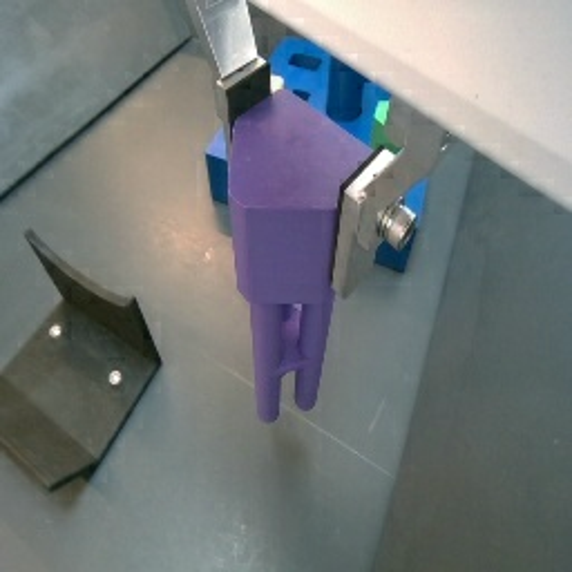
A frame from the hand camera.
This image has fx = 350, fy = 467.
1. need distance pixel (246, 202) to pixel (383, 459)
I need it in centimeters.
21.8 centimeters
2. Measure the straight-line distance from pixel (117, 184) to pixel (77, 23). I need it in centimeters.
22.1 centimeters
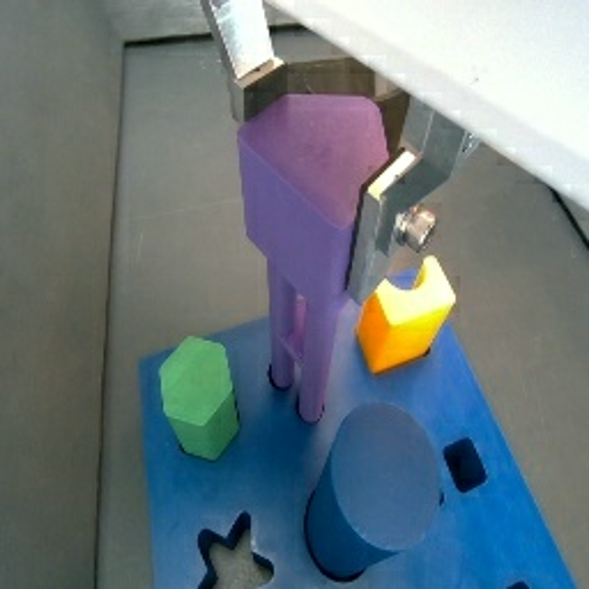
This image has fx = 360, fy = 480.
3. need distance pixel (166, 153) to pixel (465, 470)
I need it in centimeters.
38.4 centimeters
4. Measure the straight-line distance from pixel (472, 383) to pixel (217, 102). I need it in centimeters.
38.6 centimeters
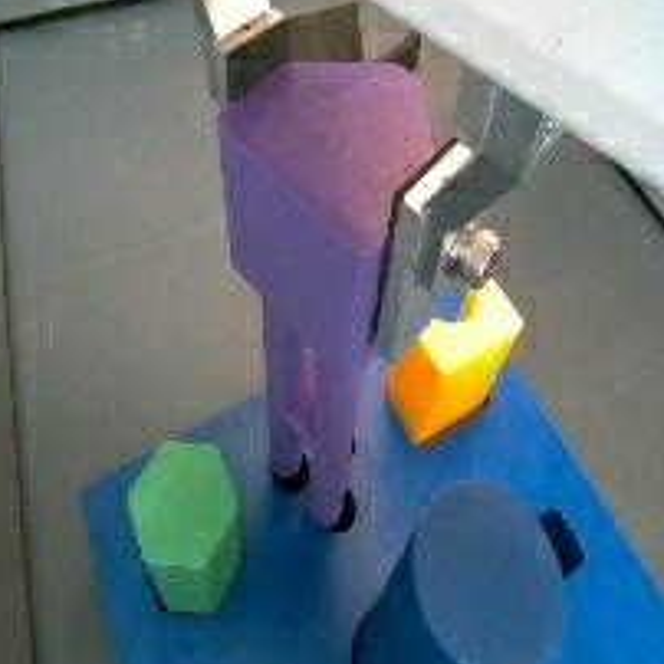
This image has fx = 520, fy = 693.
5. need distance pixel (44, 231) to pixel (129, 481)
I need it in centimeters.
20.5 centimeters
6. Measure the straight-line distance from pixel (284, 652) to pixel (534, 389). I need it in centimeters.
22.0 centimeters
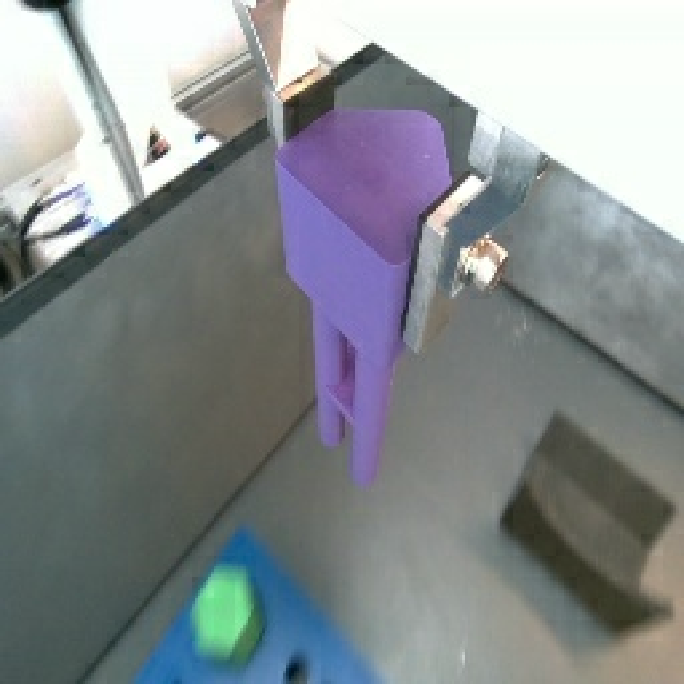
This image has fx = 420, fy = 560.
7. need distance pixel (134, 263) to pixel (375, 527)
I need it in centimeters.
29.4 centimeters
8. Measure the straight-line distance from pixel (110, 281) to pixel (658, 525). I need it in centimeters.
53.0 centimeters
